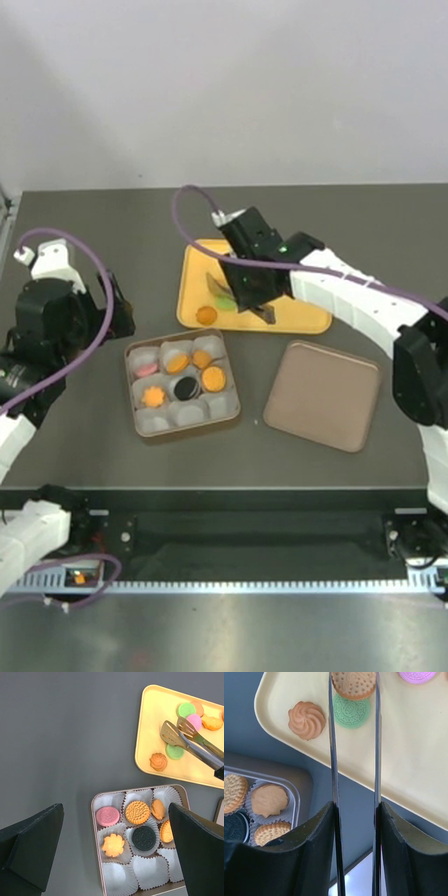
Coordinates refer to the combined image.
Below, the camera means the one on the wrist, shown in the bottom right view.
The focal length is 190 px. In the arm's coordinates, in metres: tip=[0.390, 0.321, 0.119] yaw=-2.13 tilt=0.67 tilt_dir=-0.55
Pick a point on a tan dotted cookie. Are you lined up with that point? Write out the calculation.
Tan dotted cookie: at (353, 677)
Where the gripper would land if lowered vertically: (359, 781)
Gap right in the image ≈ -0.007 m
Gap up in the image ≈ 0.110 m
Image right, in the arm's axes = (cos(yaw), sin(yaw)) = (cos(-2.13), sin(-2.13)) = (-0.531, -0.848)
Image up, in the arm's axes = (-sin(yaw), cos(yaw)) = (0.848, -0.531)
Move = gap right × image right + gap up × image up = -0.007 × (-0.531, -0.848) + 0.110 × (0.848, -0.531) = (0.097, -0.052) m
New position = tip + move = (0.390, 0.321) + (0.097, -0.052) = (0.487, 0.269) m
Length of the move = √(0.097² + (-0.052)²) = 0.110 m
Lined up (within 0.02 m)? 0.110 ≥ 0.02, so no
